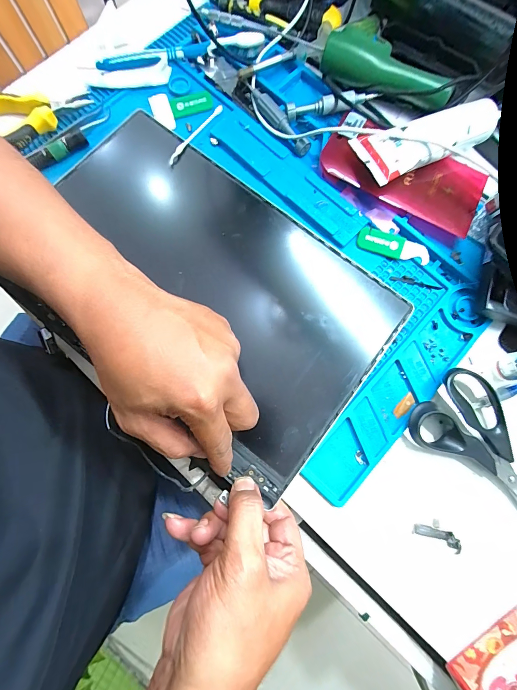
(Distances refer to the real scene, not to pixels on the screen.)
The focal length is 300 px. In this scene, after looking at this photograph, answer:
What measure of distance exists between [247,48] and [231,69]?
0.089ft

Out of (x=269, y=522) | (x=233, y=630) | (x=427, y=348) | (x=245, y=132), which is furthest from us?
(x=245, y=132)

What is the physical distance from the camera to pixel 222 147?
1.070ft

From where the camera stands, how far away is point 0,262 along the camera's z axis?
200 millimetres

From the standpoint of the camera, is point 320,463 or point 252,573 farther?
point 320,463

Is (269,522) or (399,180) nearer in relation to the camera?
(269,522)

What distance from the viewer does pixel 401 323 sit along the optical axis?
0.288 metres

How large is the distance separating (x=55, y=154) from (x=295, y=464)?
0.392 m

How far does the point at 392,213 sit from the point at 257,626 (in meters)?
0.347

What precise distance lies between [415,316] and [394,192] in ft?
0.420

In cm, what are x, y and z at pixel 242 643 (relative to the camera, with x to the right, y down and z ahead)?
(-0.9, 16.3, 16.5)

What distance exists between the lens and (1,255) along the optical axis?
195mm

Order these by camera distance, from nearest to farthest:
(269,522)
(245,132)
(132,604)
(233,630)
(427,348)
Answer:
1. (233,630)
2. (269,522)
3. (427,348)
4. (245,132)
5. (132,604)

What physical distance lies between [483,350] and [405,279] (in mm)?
100

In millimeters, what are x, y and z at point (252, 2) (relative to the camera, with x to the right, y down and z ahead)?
(-6, -369, 330)

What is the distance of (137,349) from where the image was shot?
179 mm

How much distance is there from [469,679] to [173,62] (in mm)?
623

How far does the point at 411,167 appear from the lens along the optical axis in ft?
0.933

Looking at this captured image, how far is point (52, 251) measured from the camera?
194mm

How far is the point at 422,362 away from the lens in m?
0.284

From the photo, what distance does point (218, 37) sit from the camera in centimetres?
33.7

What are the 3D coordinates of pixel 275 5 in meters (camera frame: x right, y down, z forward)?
(0.019, -0.374, 0.338)

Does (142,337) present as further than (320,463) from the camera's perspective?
No
